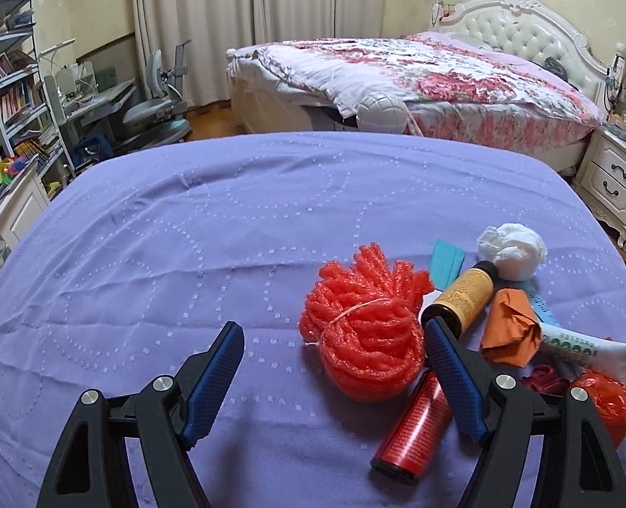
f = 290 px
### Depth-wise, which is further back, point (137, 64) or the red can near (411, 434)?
Point (137, 64)

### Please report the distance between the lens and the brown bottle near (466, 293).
133 mm

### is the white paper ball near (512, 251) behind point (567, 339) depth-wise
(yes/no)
Yes

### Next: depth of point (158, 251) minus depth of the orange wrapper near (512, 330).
92 mm

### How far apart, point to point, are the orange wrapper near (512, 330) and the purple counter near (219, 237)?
203 mm

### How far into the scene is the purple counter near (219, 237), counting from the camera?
210 mm

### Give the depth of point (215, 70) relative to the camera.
2106 mm

